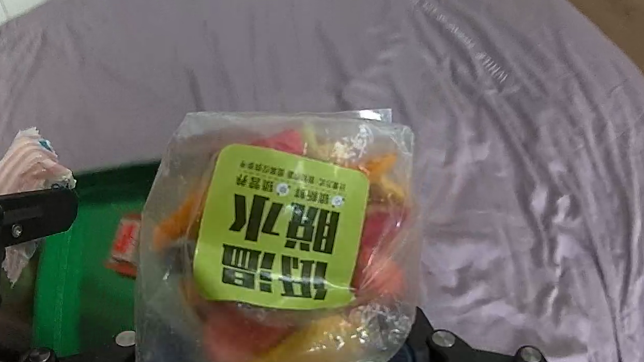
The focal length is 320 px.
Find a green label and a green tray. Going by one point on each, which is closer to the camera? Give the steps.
Green label: at (278, 242), depth ≈ 7.1 cm
Green tray: at (82, 300), depth ≈ 23.9 cm
Comparison: 7.1 < 23.9
Closer: green label
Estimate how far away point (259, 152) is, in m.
0.08
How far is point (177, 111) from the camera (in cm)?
33.5
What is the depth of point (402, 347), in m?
0.07
